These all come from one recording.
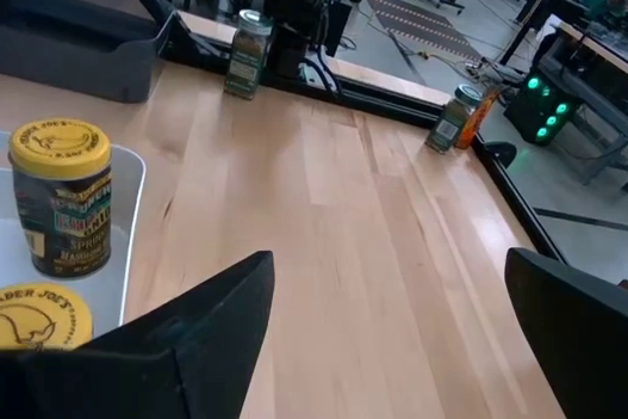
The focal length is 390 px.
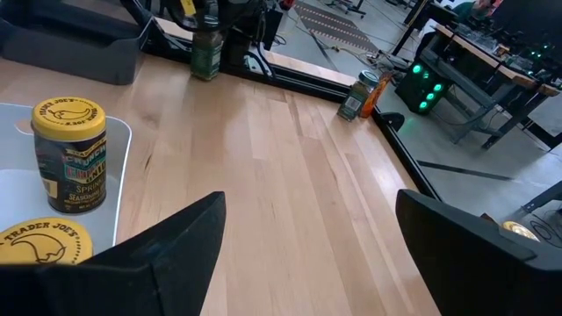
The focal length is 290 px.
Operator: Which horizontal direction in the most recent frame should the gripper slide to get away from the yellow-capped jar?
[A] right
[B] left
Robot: A
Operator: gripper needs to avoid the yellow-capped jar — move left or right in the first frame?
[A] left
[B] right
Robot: B
